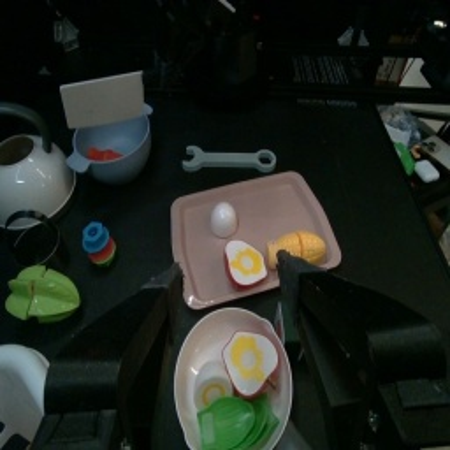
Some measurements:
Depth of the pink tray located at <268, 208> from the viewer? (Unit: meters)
About 0.442 meters.
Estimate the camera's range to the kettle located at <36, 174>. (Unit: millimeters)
About 387 millimeters.
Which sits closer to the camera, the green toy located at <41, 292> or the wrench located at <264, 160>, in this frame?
The green toy.
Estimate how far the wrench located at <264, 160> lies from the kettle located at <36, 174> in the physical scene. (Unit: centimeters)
About 36.0 centimeters.
